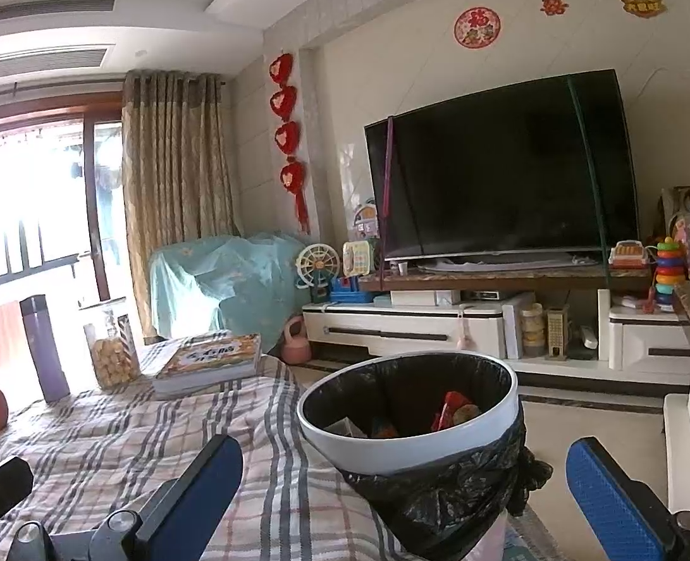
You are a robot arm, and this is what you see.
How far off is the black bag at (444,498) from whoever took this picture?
approximately 0.24 m
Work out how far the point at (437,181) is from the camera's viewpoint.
approximately 1.67 m
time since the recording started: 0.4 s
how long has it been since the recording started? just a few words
0.4 s
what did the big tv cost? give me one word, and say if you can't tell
unknown
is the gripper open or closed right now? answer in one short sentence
the gripper is open.
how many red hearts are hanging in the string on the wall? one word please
four
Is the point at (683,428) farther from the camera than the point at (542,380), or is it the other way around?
the point at (542,380)
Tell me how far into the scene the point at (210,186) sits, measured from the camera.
approximately 2.94 m
